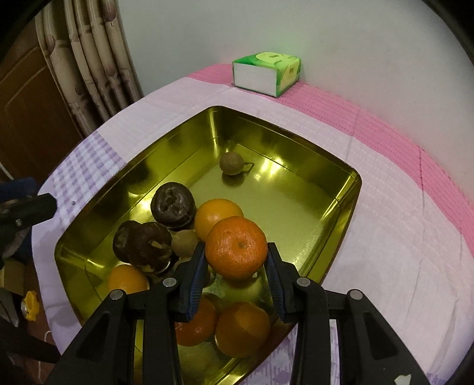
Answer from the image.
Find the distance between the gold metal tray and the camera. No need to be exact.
Around 17 cm
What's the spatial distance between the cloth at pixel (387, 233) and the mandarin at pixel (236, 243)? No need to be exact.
Around 17 cm
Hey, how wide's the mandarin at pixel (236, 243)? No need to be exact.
Around 4 cm
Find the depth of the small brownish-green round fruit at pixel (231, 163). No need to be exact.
Around 17 cm
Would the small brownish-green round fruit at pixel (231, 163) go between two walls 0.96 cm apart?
Nope
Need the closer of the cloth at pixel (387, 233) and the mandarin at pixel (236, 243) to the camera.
The mandarin
